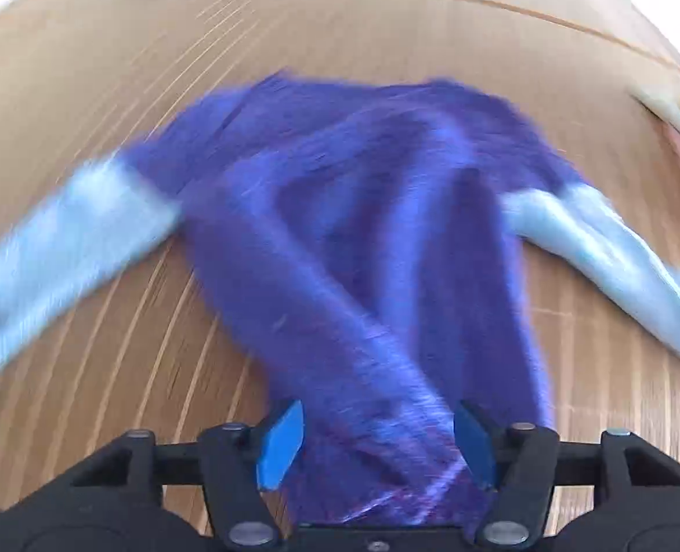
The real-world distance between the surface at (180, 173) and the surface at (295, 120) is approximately 4 inches.
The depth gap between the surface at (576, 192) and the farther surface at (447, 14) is 8 inches.
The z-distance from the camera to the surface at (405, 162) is 11 inches.
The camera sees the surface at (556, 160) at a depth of 12 inches.
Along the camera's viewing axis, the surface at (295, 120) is 13 inches out.
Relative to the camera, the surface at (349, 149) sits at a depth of 12 inches.
